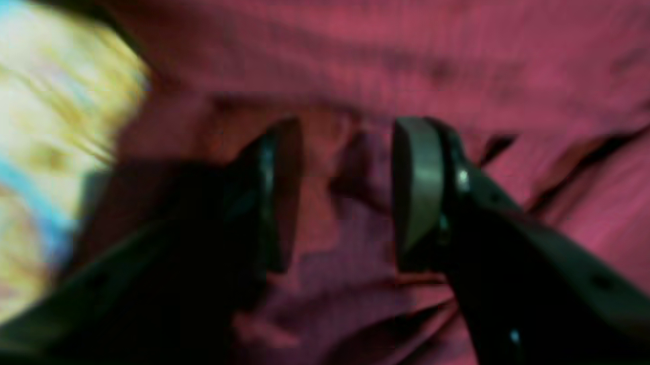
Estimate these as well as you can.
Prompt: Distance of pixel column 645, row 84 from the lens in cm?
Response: 17.3

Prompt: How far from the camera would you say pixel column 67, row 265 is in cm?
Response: 12.1

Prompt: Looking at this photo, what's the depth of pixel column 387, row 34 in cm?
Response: 14.2

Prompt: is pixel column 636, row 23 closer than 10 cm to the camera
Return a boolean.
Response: False

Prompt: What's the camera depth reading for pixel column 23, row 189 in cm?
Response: 12.1

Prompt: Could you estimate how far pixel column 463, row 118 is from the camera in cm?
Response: 15.3

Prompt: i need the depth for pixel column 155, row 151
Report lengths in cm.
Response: 12.7

